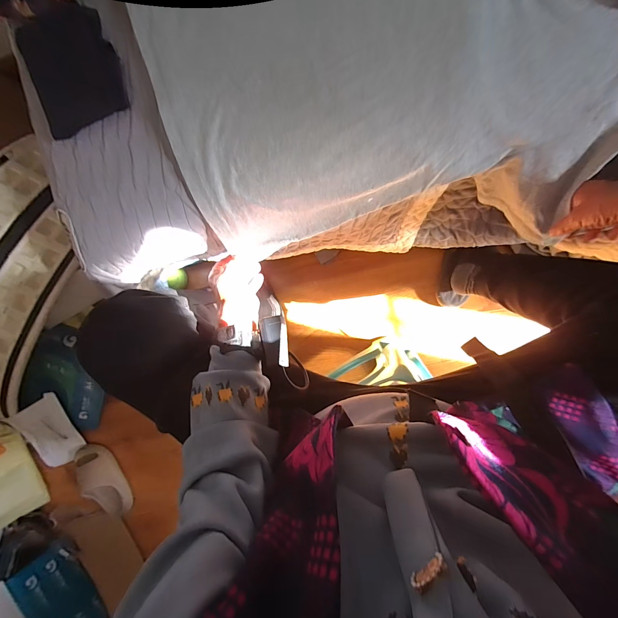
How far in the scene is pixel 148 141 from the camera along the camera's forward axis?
44.9 centimetres

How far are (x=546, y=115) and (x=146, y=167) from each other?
544mm

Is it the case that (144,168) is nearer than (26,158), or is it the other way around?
(144,168)

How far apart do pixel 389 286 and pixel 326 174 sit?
1.444ft

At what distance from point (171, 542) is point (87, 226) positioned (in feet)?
1.53

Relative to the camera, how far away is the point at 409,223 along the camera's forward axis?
0.59m

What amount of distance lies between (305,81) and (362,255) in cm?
45.1

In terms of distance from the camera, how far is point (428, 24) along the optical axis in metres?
0.39

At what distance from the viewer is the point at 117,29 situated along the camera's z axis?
0.45 metres

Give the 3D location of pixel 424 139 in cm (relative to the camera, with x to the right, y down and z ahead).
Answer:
(15.0, -21.8, 40.4)

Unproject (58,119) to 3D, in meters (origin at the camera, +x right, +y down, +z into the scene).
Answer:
(-0.376, -0.284, 0.467)

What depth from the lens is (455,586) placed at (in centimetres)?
13.8

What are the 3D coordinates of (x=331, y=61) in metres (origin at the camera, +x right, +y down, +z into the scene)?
(0.030, -0.317, 0.404)

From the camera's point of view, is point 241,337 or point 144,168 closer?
point 241,337

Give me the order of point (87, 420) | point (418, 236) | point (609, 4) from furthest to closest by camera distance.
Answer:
point (87, 420), point (418, 236), point (609, 4)

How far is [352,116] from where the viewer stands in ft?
1.31

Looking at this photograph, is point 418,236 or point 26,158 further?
point 26,158

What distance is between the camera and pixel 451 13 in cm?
37.9

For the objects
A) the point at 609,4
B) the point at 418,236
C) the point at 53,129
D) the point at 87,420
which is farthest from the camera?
the point at 87,420

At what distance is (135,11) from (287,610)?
26.41 inches

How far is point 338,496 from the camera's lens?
0.21 meters

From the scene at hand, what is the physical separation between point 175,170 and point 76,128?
18.1 centimetres

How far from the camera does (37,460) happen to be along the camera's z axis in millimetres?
952
